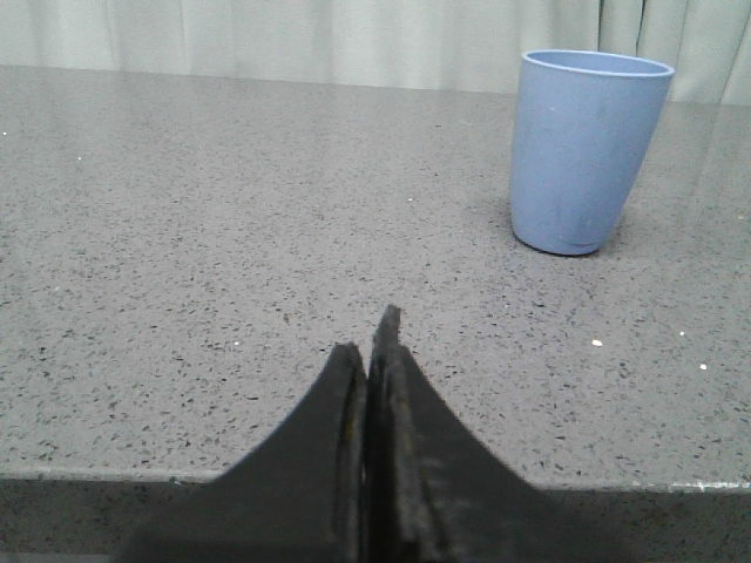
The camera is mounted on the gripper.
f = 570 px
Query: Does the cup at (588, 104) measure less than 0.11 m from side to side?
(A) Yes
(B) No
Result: A
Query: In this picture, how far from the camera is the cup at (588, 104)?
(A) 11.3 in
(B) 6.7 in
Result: A
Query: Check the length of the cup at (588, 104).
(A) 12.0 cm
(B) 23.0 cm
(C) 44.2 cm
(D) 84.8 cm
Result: A
